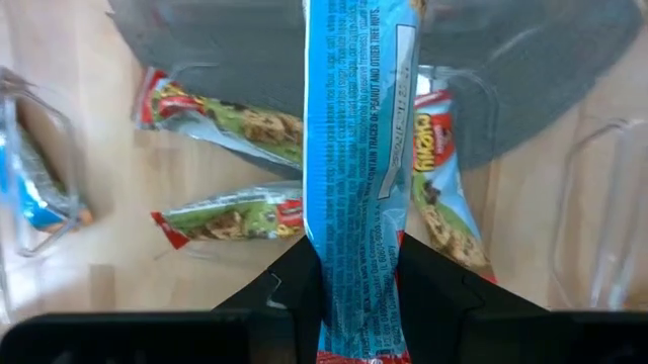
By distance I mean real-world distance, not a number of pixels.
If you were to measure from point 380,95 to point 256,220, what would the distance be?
6.20 inches

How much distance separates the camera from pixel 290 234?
21.4 centimetres

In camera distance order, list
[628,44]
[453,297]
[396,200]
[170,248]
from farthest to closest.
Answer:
[170,248]
[628,44]
[396,200]
[453,297]

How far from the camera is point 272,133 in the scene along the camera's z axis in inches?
7.95

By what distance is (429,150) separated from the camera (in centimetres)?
19.2

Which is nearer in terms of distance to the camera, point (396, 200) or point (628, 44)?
point (396, 200)

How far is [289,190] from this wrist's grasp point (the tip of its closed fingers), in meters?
0.11

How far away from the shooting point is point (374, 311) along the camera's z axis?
0.09 meters

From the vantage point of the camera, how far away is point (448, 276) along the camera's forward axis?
0.07 meters

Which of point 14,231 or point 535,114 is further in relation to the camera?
point 14,231

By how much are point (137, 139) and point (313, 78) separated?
0.710 feet

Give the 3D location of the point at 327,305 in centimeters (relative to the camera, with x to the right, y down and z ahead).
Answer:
(0.0, 3.2, 8.6)

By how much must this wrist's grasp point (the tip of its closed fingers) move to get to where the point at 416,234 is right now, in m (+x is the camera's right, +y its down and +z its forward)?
(0.045, 0.011, 0.093)

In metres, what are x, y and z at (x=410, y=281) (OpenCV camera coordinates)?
(0.021, 0.024, 0.082)

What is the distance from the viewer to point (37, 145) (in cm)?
25.5

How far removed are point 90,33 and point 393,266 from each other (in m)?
0.28

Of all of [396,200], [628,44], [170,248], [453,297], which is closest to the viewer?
[453,297]

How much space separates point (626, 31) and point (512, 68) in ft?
0.22

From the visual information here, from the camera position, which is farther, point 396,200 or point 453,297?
point 396,200

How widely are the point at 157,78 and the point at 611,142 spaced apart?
28.9cm

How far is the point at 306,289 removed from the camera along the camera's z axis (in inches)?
2.66

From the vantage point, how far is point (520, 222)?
8.61 inches

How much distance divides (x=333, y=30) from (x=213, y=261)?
0.22 meters

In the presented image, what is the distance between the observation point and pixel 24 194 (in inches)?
9.20

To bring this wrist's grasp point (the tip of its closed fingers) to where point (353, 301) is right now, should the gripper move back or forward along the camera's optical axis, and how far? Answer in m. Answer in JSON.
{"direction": "back", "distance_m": 0.024}

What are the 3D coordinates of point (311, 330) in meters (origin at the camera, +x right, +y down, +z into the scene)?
(-0.004, 0.033, 0.074)

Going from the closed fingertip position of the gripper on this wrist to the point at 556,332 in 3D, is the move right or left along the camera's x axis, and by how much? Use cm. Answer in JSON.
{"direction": "right", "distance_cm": 1.6}
